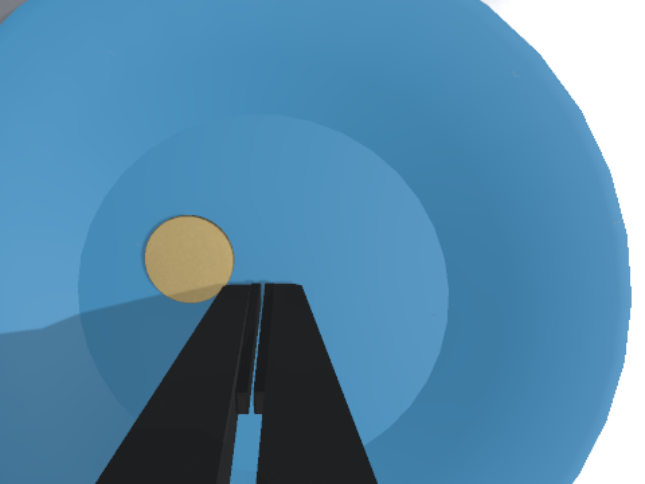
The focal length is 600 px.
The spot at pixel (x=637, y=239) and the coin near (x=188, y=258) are 4.4 inches apart.
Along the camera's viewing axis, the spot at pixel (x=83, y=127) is 5.3 inches out.
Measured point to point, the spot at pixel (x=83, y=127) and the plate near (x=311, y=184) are 2.1 inches apart.
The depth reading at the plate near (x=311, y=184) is 5.7 inches.
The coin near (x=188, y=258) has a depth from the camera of 5.7 inches.
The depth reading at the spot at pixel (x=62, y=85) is 5.1 inches.
